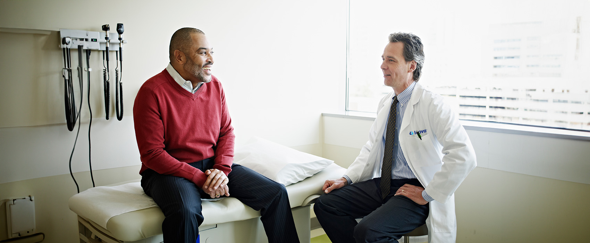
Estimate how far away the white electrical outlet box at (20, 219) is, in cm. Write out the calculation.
Edge pixels: (20, 198), (20, 236)
True size: about 20.2 cm
Size in the image = 236 - 198 = 38 px
Focal length: about 370 px
Distance = focal length * true size / size in the image = 370 * 20.2 / 38 = 196.7 cm
